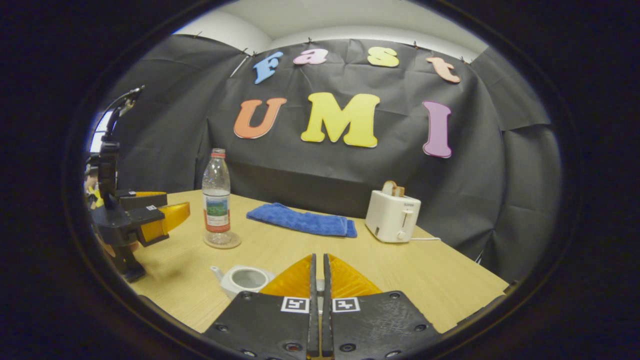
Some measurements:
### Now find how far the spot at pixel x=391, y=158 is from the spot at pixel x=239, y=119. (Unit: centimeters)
roughly 89.1 centimeters

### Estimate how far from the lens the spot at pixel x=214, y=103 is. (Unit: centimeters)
roughly 77.4 centimeters

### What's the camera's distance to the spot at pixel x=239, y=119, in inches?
roughly 32.8 inches

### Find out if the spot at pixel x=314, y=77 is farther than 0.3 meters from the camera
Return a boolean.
true

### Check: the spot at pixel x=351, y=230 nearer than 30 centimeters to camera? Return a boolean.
false

